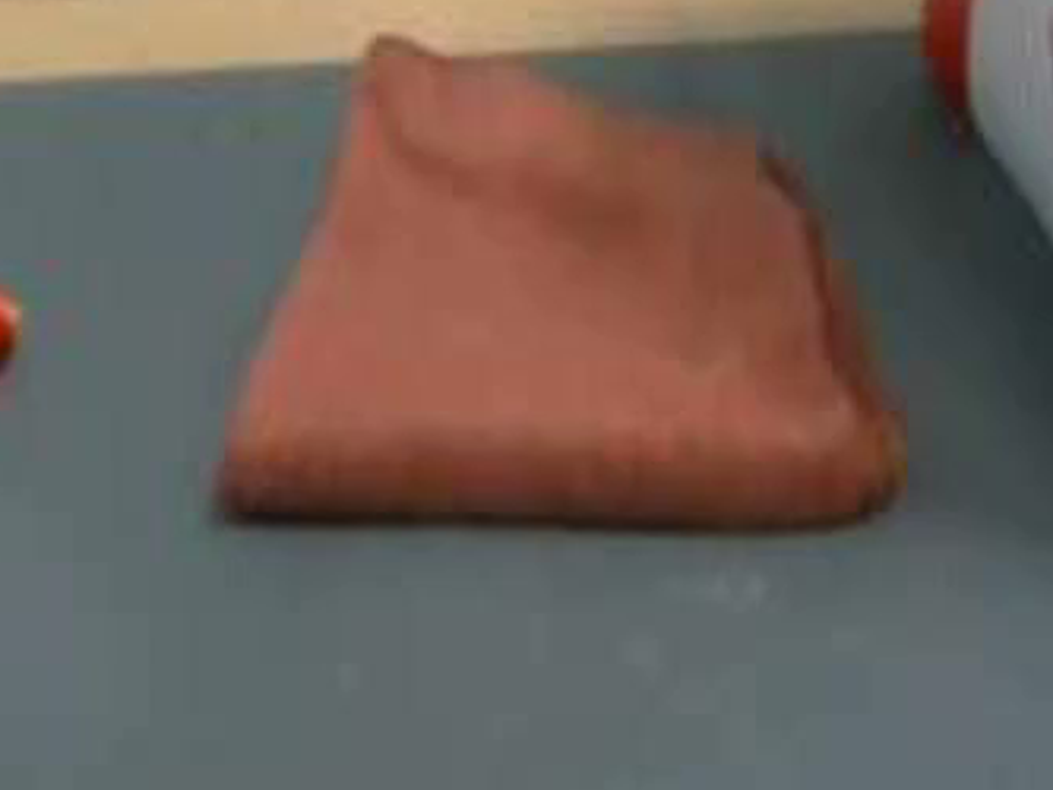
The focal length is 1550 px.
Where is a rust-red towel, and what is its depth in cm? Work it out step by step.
Location: (564, 308)
Edges: (297, 277), (850, 290)
Apparent span = sqrt((850 - 297)**2 + (290 - 277)**2) = 553 px
Real span ~ 13.8 cm
Distance = focal length * real span / apparent span = 1550 * 13.8 / 553 = 38.7 cm
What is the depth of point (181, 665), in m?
0.309
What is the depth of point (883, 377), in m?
0.382
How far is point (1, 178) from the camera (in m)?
0.520
